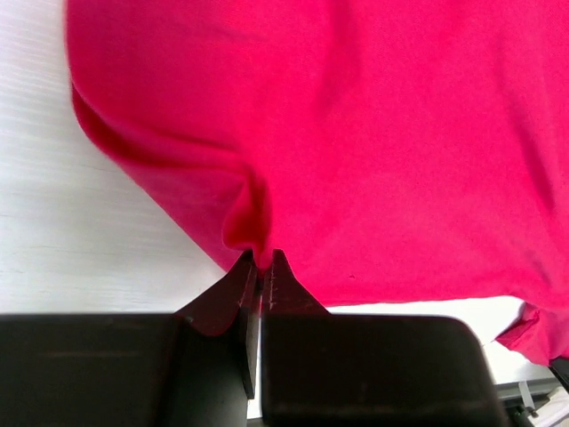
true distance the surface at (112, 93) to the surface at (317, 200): 0.104 m.
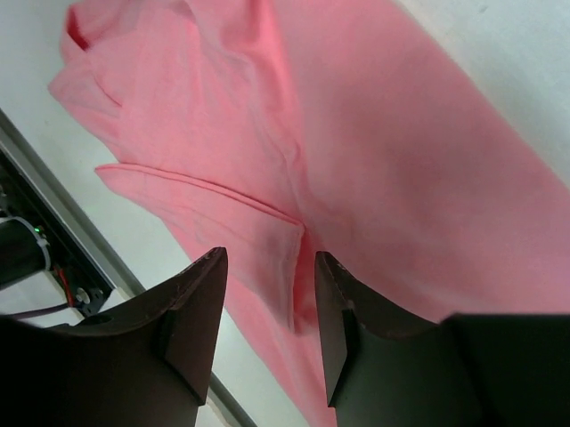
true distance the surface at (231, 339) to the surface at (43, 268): 0.243 m.
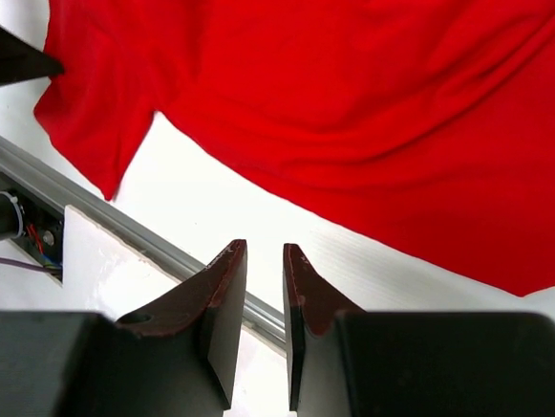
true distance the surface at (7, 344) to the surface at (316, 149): 0.250 m.
